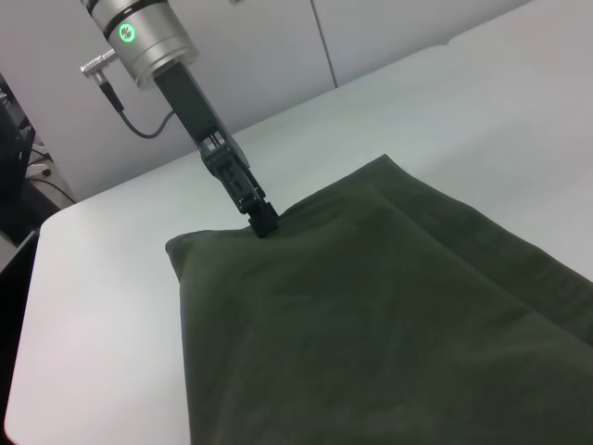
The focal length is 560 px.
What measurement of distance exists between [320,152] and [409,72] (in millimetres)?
214

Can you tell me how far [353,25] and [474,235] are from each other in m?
0.495

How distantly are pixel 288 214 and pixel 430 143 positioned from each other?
166 millimetres

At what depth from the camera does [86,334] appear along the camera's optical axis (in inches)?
18.28

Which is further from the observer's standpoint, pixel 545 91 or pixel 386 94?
pixel 386 94

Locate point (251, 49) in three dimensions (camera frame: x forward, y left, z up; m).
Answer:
(0.766, 0.068, 0.237)

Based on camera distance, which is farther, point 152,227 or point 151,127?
point 151,127

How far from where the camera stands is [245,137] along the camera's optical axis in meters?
0.756

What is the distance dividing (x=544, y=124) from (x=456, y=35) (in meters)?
0.370

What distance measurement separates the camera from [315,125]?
0.706 m

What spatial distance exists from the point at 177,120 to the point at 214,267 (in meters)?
0.375

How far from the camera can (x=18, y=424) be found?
1.289 feet

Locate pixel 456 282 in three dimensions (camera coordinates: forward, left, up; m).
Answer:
(0.359, -0.099, -0.037)

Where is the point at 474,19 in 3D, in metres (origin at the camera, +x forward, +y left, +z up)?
(0.843, -0.257, 0.304)

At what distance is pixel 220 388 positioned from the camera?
34.5 centimetres

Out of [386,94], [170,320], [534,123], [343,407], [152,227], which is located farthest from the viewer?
[386,94]

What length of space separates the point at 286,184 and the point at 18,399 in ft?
1.010

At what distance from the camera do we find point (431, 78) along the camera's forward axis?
0.708 m

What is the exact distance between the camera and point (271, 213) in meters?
0.486

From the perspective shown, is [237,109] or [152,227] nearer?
[152,227]

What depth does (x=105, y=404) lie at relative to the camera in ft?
1.257

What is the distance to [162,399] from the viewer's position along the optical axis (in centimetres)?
37.0

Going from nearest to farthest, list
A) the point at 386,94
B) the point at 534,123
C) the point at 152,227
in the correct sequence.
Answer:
1. the point at 534,123
2. the point at 152,227
3. the point at 386,94
